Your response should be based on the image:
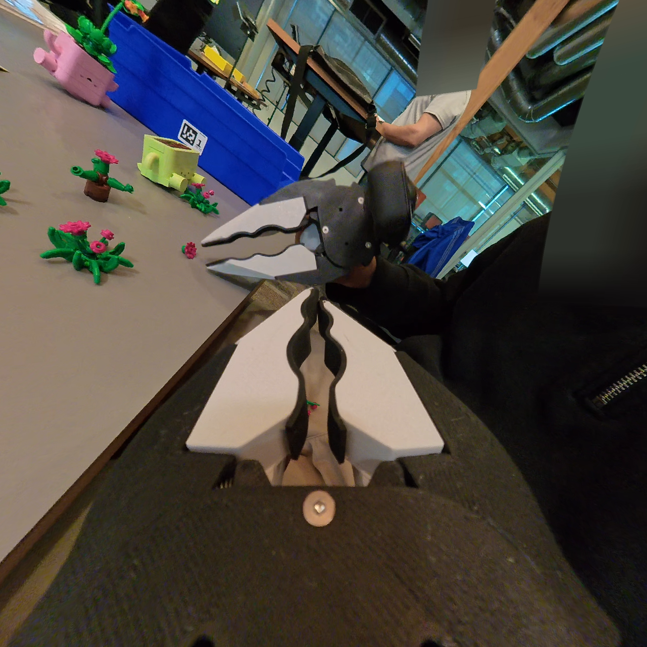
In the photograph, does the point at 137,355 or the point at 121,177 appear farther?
the point at 121,177

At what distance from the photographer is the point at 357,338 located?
10.1 cm

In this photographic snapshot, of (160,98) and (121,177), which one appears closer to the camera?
(121,177)

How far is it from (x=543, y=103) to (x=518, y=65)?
1.710 ft

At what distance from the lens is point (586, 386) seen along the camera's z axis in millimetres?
191

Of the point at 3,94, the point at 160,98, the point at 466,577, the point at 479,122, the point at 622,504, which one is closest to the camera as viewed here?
the point at 466,577

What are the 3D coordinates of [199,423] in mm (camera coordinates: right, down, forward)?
(-32, 26, 70)

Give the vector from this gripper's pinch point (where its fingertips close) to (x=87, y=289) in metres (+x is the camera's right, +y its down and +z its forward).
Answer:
(-0.144, -0.006, 0.013)

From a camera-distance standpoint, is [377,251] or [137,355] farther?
[377,251]

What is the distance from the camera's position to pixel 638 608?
0.130 m

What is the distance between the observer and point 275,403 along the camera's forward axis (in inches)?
2.96

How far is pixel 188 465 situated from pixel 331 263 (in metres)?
0.217

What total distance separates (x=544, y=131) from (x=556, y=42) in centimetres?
157.7

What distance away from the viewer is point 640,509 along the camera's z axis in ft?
0.470

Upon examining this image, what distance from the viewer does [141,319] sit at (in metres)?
0.175

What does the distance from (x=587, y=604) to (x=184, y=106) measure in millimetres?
569

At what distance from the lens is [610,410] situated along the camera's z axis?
175mm

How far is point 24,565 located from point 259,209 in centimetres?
24.2

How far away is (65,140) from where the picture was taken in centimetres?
26.2

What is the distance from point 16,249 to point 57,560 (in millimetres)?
161

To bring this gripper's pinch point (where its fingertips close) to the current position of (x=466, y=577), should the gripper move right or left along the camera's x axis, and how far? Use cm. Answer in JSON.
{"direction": "right", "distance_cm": 2.2}

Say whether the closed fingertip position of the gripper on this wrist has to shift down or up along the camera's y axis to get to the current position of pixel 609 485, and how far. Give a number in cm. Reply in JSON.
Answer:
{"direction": "down", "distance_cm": 10.8}

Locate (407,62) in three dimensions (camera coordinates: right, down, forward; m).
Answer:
(1.495, -4.635, 4.827)

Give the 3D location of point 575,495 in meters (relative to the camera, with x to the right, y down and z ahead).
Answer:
(0.154, 0.105, 0.165)

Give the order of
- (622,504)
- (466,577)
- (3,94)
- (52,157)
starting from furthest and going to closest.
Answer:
(3,94), (52,157), (622,504), (466,577)

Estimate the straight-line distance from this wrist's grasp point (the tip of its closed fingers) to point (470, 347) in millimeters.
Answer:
210

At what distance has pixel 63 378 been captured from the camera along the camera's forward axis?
4.96 inches
